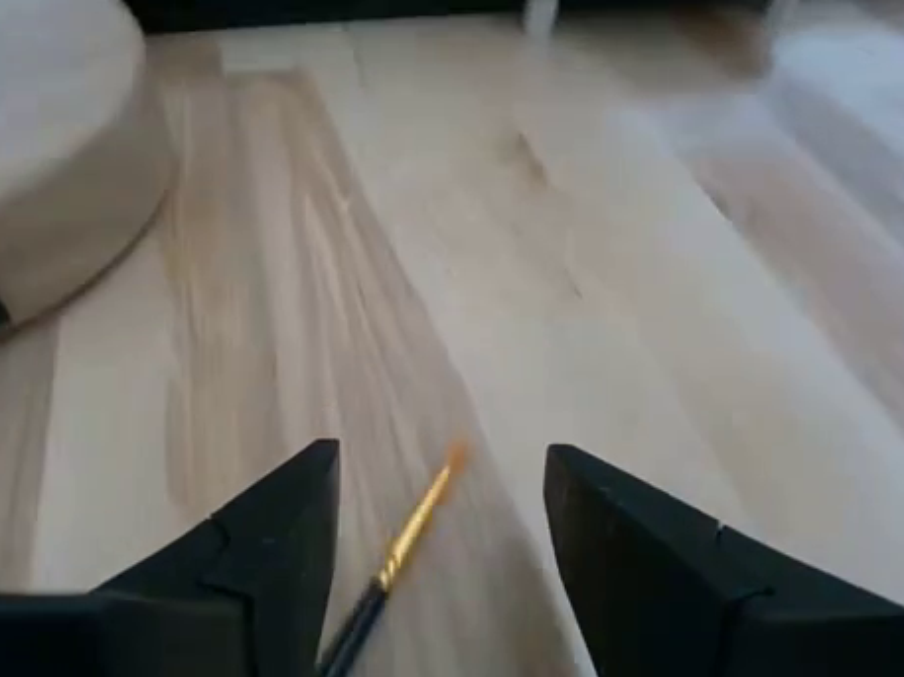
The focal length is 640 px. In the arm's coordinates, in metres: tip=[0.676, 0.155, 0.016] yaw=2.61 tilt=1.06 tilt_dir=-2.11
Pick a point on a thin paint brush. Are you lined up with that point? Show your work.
Thin paint brush: pixel (405, 531)
Where the gripper would land, going straight down: (440, 512)
Error right in the picture ≈ -0.006 m
Error up in the picture ≈ -0.005 m
Picture right, in the arm's axes = (cos(yaw), sin(yaw)) = (cos(2.61), sin(2.61)) = (-0.862, 0.507)
Picture up, in the arm's axes = (-sin(yaw), cos(yaw)) = (-0.507, -0.862)
Move = error right × picture right + error up × picture up = -0.006 × (-0.862, 0.507) + (-0.005) × (-0.507, -0.862) = (0.008, 0.001) m
New position = tip + move = (0.676, 0.155) + (0.008, 0.001) = (0.684, 0.156) m
Distance to move = √(0.008² + 0.001²) = 0.008 m
Lined up (within 0.02 m)? 0.008 < 0.02, so yes
